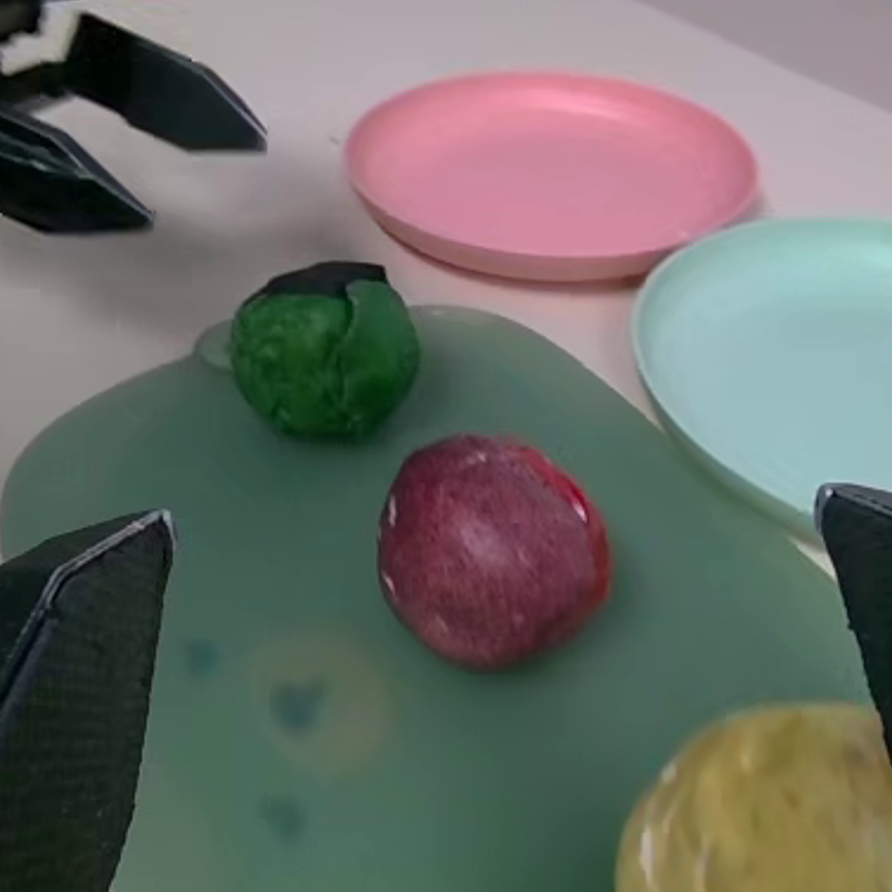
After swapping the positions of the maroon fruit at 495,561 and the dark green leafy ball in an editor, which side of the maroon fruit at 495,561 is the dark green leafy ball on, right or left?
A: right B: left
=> A: right
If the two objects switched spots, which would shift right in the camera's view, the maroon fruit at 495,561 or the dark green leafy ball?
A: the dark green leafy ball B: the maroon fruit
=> A: the dark green leafy ball
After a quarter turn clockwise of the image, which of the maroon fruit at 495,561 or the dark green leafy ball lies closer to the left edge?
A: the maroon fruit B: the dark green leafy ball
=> A: the maroon fruit
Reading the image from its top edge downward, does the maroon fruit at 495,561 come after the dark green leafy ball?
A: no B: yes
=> B: yes
